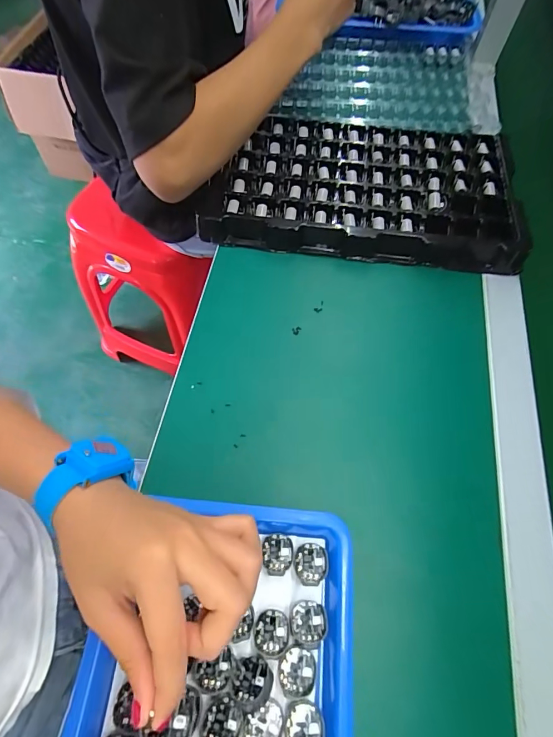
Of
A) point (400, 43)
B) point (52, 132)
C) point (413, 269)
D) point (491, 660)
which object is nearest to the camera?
point (491, 660)

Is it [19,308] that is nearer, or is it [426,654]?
[426,654]

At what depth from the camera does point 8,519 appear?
34.2cm

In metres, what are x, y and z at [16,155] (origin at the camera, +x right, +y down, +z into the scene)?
(-0.929, -0.764, 1.450)

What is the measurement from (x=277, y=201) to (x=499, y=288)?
0.265 meters

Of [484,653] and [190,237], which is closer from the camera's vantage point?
[484,653]

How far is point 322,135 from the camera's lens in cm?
51.2

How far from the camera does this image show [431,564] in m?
0.346

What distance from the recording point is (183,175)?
40.9 centimetres

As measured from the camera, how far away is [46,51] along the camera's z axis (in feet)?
3.599

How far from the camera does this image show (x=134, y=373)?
3.765 feet

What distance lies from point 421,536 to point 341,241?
0.306 m

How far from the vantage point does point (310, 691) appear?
26.7 cm

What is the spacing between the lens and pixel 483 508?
1.180 ft

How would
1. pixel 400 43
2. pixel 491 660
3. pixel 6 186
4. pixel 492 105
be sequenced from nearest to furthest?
pixel 491 660 < pixel 492 105 < pixel 400 43 < pixel 6 186

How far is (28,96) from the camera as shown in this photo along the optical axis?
114.4 cm

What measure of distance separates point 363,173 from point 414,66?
270mm

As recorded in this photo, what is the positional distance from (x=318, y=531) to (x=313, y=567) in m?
0.026

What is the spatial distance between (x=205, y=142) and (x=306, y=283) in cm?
17.2

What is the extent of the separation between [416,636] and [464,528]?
9.6cm

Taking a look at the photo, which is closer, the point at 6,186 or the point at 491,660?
the point at 491,660

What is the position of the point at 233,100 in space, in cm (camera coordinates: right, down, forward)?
(-4.2, -26.4, 39.8)

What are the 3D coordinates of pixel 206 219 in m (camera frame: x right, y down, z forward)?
(-0.076, -0.161, 0.437)
